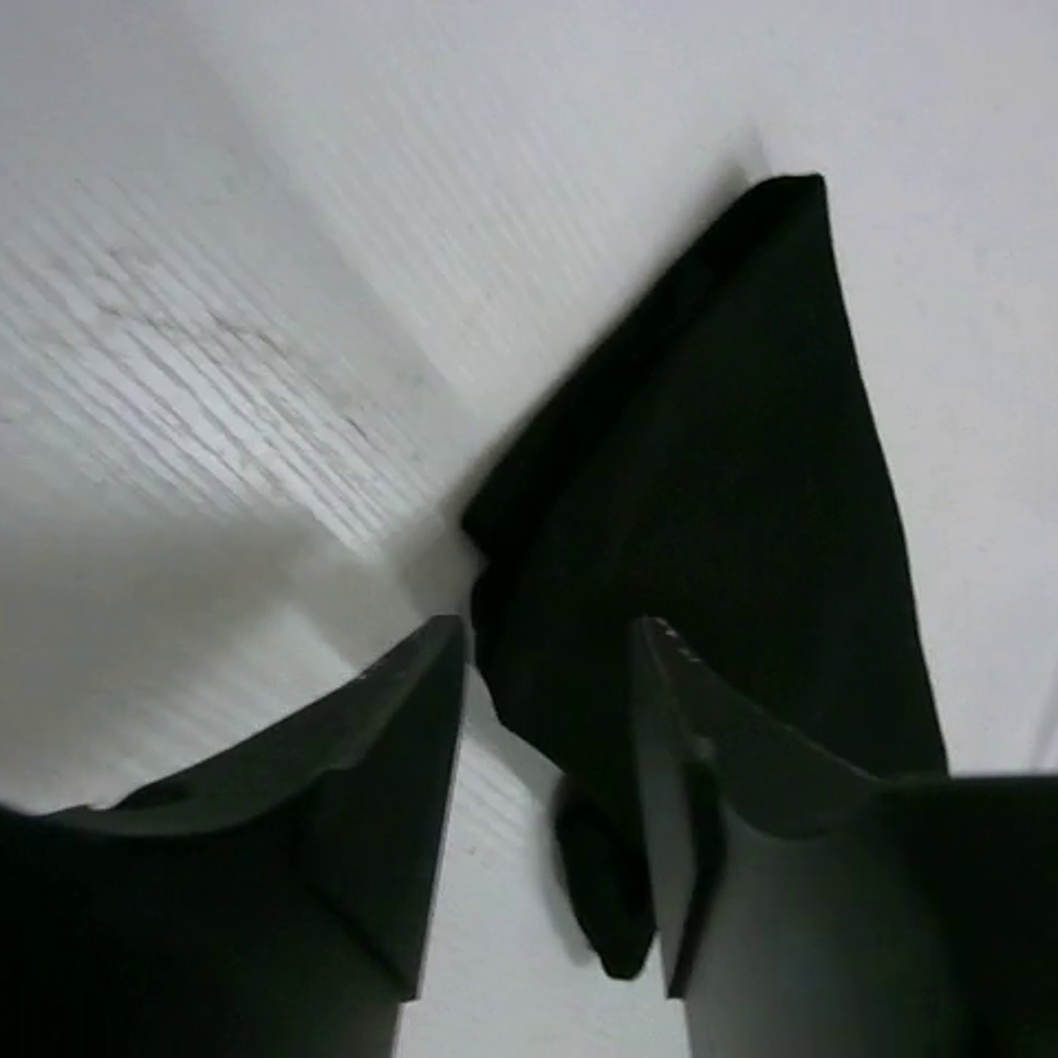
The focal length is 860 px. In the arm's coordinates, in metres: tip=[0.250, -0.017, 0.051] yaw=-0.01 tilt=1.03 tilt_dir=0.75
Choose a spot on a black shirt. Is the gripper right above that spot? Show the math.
Black shirt: at (763, 508)
Going straight down, the gripper lands at: (391, 591)
Offset right in the image ~ 0.128 m
Offset up in the image ~ -0.003 m
Image right, in the arm's axes = (cos(yaw), sin(yaw)) = (cos(-0.01), sin(-0.01)) = (1.000, -0.010)
Image up, in the arm's axes = (-sin(yaw), cos(yaw)) = (0.010, 1.000)
Move = offset right * image right + offset up * image up = 0.128 * (1.000, -0.010) + (-0.003) * (0.010, 1.000) = (0.128, -0.004) m
Target = tip + move = (0.250, -0.017) + (0.128, -0.004) = (0.378, -0.021) m
Length of the move = sqrt(0.128**2 + (-0.004)**2) = 0.128 m
Lined up (within 0.02 m)? 0.128 >= 0.02, so no
